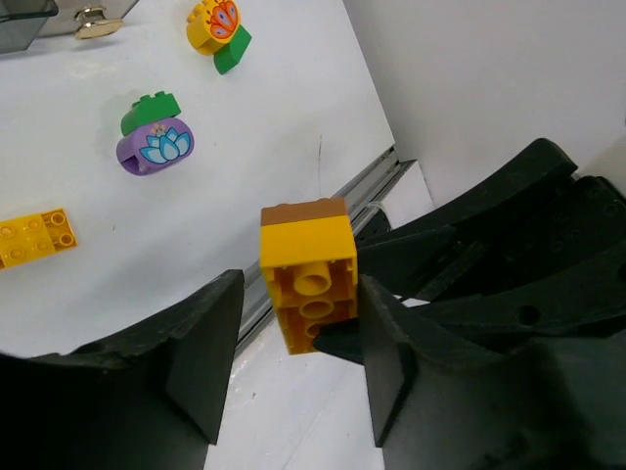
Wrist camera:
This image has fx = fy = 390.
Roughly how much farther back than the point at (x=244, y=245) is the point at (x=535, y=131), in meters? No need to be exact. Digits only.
0.21
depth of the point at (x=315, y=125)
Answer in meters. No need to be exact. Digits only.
0.56
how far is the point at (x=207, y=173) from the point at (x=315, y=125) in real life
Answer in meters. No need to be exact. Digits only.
0.21
